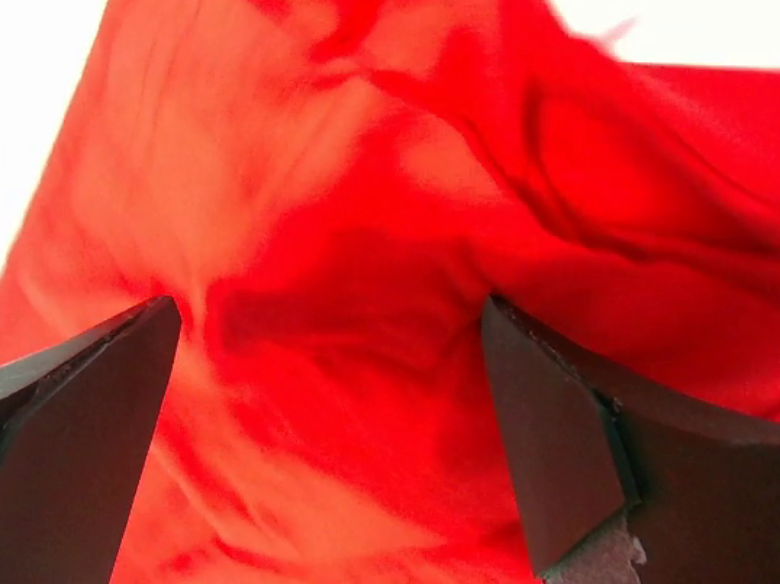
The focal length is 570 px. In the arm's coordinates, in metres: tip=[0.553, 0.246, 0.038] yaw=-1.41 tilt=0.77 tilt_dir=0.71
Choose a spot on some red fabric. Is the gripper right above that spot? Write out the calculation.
Red fabric: pixel (339, 131)
Where the gripper would land: (330, 308)
Offset right in the picture ≈ 0.001 m
Offset up in the picture ≈ 0.045 m
Picture right, in the arm's axes = (cos(yaw), sin(yaw)) = (cos(-1.41), sin(-1.41)) = (0.160, -0.987)
Picture up, in the arm's axes = (-sin(yaw), cos(yaw)) = (0.987, 0.160)
Move = offset right * picture right + offset up * picture up = 0.001 * (0.160, -0.987) + 0.045 * (0.987, 0.160) = (0.045, 0.006) m
New position = tip + move = (0.553, 0.246) + (0.045, 0.006) = (0.598, 0.252) m
Length of the move = sqrt(0.045^2 + 0.006^2) = 0.045 m
Lined up (within 0.02 m)? 0.045 >= 0.02, so no
